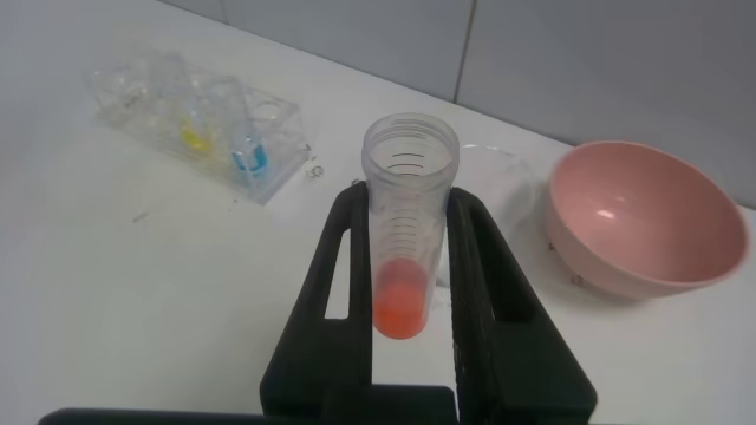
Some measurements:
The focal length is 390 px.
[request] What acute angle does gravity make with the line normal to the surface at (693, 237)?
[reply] 62°.
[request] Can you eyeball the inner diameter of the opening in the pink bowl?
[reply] 6 in.
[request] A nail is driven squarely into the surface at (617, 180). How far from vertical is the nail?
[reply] 59°.
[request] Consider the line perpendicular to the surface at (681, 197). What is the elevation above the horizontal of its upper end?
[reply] 25°.
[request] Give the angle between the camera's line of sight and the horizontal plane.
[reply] 52°.
